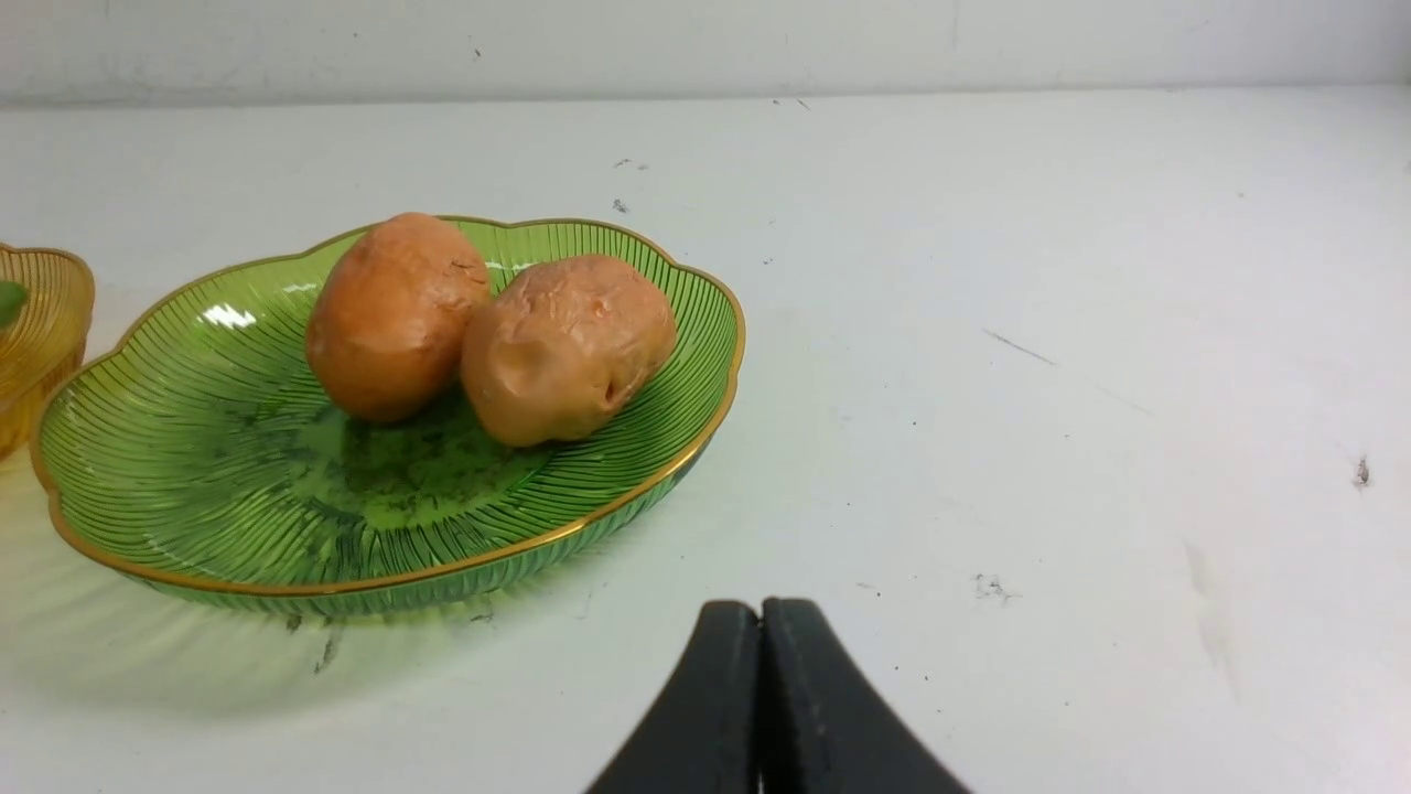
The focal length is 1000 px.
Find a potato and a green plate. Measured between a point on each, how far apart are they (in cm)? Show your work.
Potato: pixel (570, 340), depth ≈ 35.9 cm
Green plate: pixel (267, 505), depth ≈ 36.9 cm
Difference across the image ≈ 12.8 cm
Depth difference = 36.9 - 35.9 = 1.0 cm
Straight-line distance = sqrt(difference across the image^2 + depth difference^2) = sqrt(12.8^2 + 1.0^2) = 12.8 cm
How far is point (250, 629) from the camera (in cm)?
32.4
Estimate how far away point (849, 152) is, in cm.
65.6
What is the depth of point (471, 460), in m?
0.39
